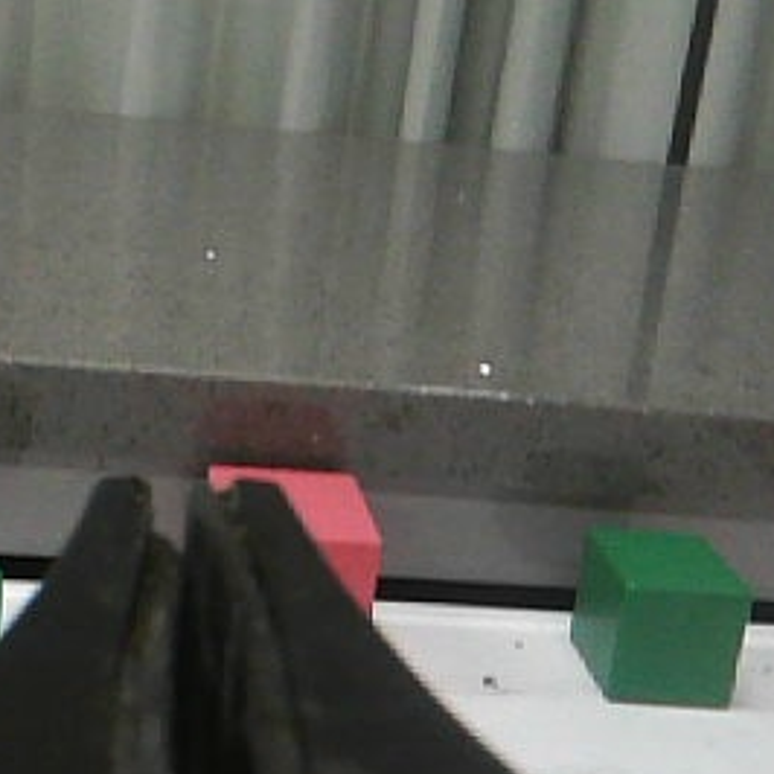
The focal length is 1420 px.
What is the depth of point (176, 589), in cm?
11.6
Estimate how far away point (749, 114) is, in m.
1.24
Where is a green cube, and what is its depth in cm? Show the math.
Pixel: (661, 612)
Opposite edges: (575, 610), (746, 624)
Span in the image = sqrt((746 - 575)^2 + (624 - 610)^2) = 172 px
Physical span ≈ 6.5 cm
Depth = focal length * physical span / span in the image = 1420 * 6.5 / 172 = 53.7 cm
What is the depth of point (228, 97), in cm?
122.7
